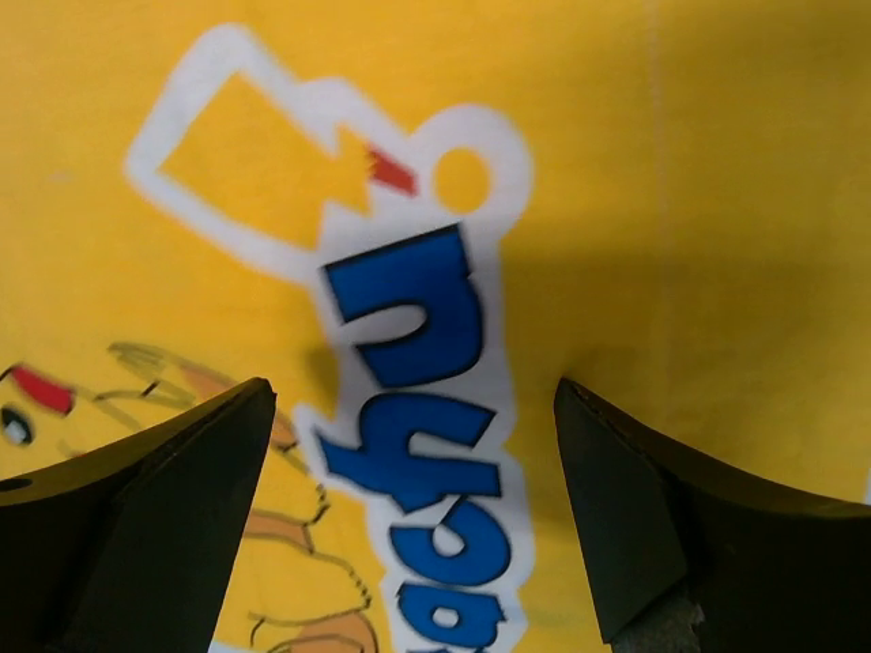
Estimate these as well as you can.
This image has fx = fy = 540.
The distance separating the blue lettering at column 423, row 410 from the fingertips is 1.7 centimetres.
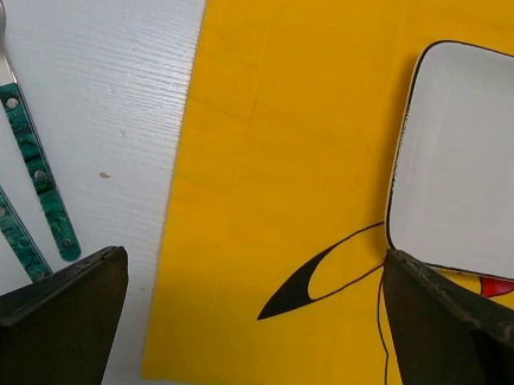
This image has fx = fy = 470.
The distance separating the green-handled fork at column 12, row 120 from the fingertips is 21.6 centimetres.
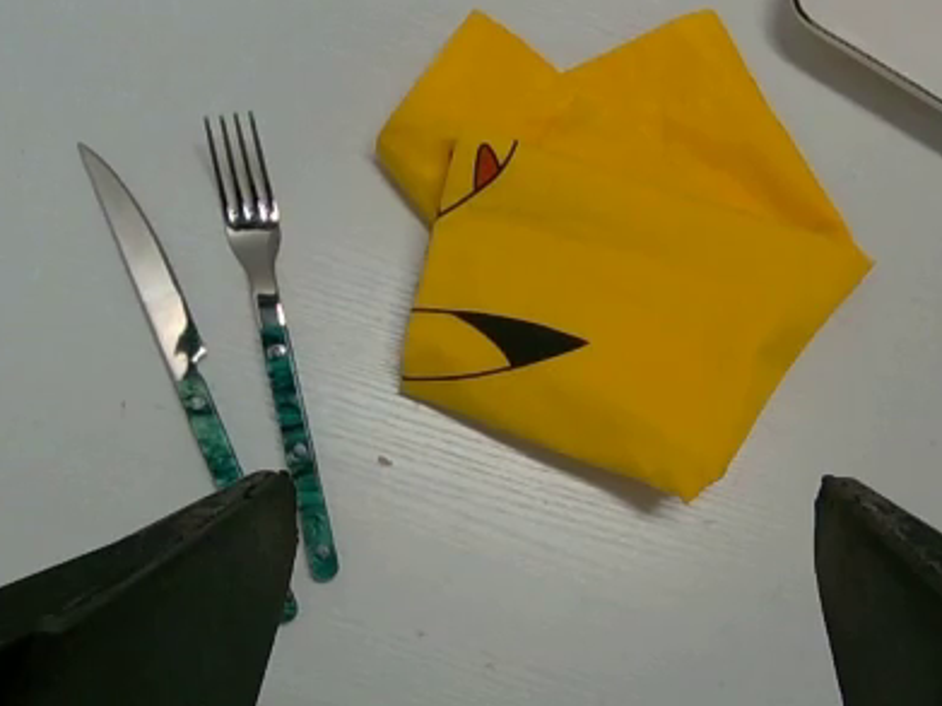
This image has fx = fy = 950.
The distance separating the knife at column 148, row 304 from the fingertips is 33.6 centimetres.
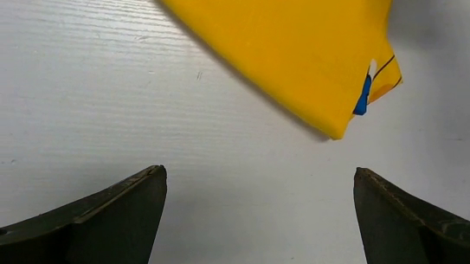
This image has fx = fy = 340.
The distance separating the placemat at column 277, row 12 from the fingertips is 16.4 centimetres.
